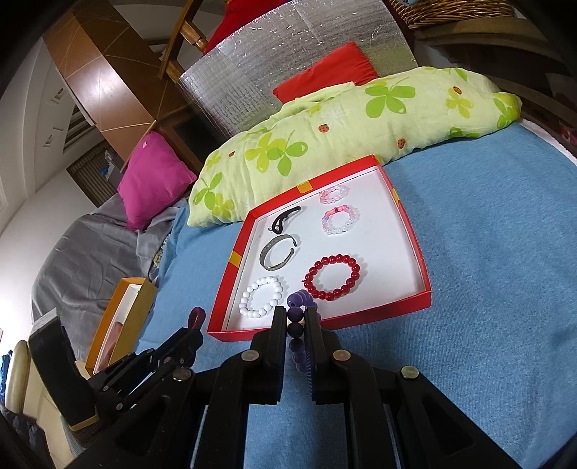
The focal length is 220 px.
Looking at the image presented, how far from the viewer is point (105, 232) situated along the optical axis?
2.274 feet

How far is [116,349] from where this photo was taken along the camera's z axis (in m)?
0.40

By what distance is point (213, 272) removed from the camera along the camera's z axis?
0.43 metres

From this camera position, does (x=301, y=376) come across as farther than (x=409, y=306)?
Yes

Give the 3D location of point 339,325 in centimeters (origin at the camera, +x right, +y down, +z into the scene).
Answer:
(4.5, 6.7, 20.0)

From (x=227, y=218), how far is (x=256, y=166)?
0.473ft

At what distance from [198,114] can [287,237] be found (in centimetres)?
98.8

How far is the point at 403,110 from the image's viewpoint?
0.27 m

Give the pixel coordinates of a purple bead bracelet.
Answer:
[296,314]

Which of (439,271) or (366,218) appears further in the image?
(366,218)

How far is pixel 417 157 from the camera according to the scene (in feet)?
1.01

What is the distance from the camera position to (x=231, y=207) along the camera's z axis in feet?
1.56

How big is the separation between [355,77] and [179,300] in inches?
36.15

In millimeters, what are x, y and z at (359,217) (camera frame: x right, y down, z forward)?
(91, -50, 288)

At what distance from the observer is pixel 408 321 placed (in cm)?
17.3

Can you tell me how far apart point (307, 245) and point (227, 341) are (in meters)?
0.17

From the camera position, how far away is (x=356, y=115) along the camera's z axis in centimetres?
31.8
